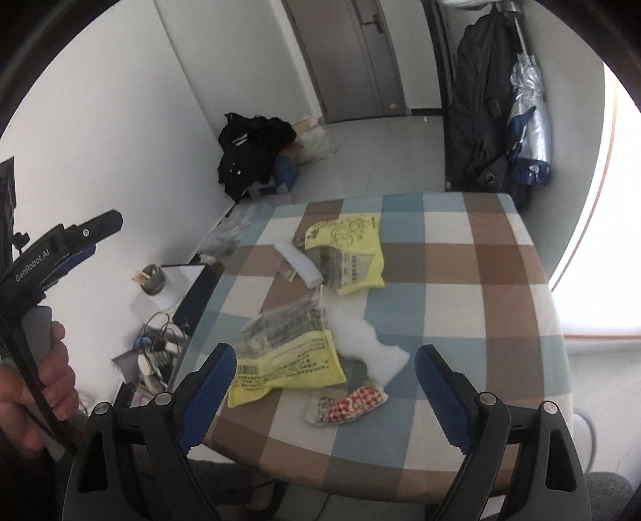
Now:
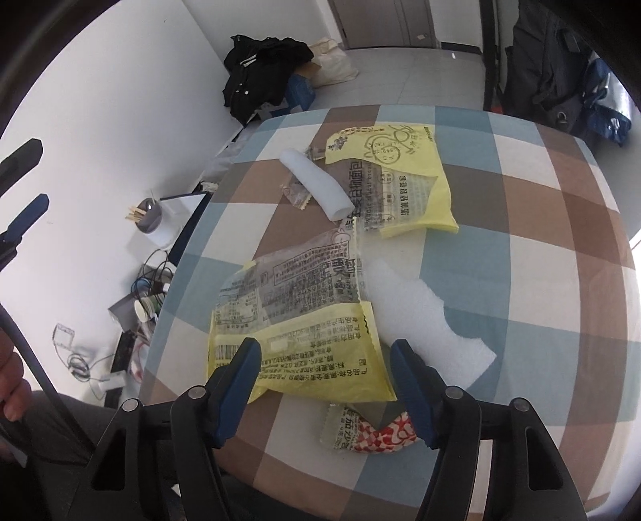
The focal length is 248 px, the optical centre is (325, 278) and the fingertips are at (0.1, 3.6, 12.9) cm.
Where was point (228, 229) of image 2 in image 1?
[239, 294]
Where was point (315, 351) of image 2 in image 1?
[300, 358]
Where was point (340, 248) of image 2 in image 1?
[313, 302]
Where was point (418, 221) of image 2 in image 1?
[361, 283]
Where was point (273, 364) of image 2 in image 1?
[276, 371]
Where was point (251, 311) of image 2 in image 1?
[260, 344]
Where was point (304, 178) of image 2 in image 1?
[291, 260]
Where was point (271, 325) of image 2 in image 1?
[273, 349]
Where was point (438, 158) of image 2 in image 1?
[377, 240]
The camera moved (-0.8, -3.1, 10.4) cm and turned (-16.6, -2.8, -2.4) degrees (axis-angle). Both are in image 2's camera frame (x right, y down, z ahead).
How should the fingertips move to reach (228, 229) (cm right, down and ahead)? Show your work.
In image 1: (239, 294)
Lens distortion: too large to triangulate
Depth ≈ 22.0 cm
Right of the camera ≈ -9.3 cm
Down from the camera ≈ -4.7 cm
From the fingertips = (right, down, depth) - fingertips = (-9.3, -4.7, 22.0) - (0.1, 3.6, 12.9) = (-9.4, -8.3, 9.1) cm
Between the fingers? no
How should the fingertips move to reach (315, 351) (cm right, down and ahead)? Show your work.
In image 1: (300, 358)
Lens distortion: small
With the camera's turn undone = (300, 358) rotated by (16.6, 2.8, 2.4) degrees = (311, 283)
Disparity in y = 283 - 351 = -68 px
Pixels from centre = 283 - 278 = 5 px
Depth = (focal length · move down - pixels from centre · move ahead) / disparity = (248 · (-3.1) - 5 · 10.4) / (-68) = (-768.8 - 52) / (-68) = -820.8 / (-68) = 12.1 cm
Right of the camera = (x - centre x) · depth / focal length = (315 - 325) · 12.1 / 248 = -0.5 cm
Down from the camera = (y - centre y) · depth / focal length = (351 - 278) · 12.1 / 248 = 3.6 cm
From the fingertips = (right, down, depth) - fingertips = (-0.5, 3.6, 12.1) - (0.1, 3.6, 12.9) = (-0.6, 0.0, -0.8) cm
Between the fingers? yes
